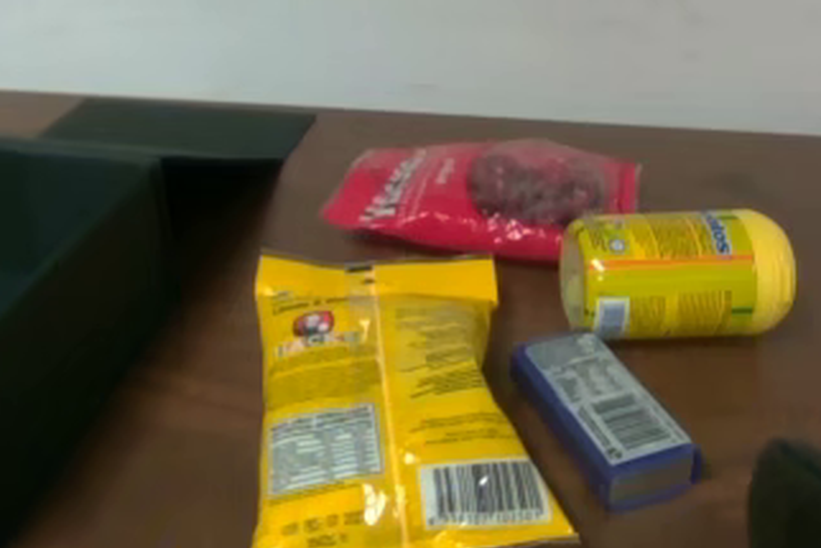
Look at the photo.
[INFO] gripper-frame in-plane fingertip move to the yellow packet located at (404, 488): 22 millimetres right, 135 millimetres down
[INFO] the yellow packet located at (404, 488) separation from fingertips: 200 millimetres
